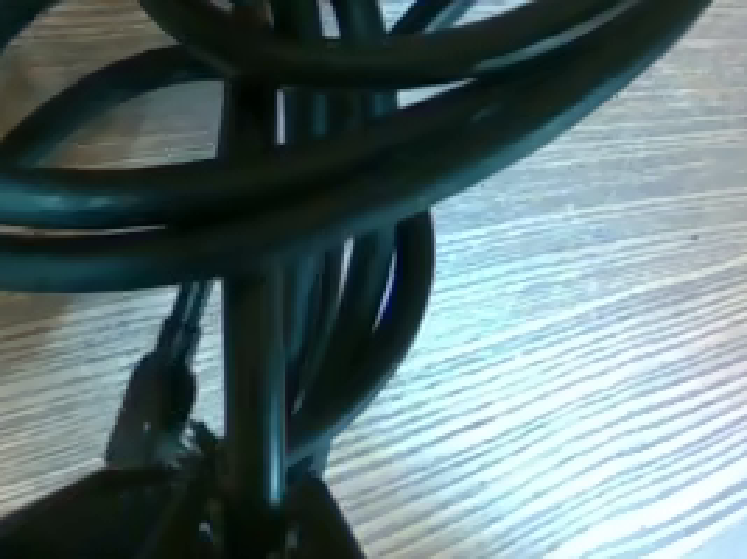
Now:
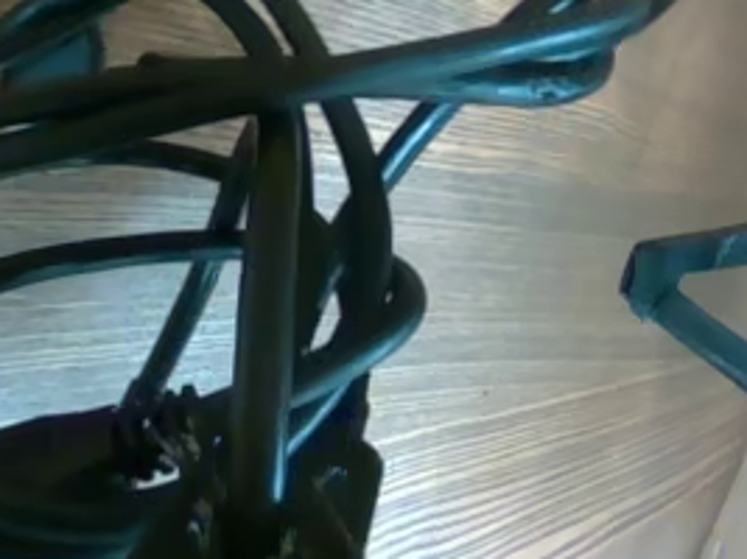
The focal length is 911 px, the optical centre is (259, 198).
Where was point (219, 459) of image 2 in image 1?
on the gripper
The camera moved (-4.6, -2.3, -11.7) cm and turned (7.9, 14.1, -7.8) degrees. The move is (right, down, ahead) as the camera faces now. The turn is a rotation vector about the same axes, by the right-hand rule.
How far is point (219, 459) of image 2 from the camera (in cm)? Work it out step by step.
Same point in image 1: it moves with the camera, so can't triangulate
Depth by eye ≈ 9.0 cm
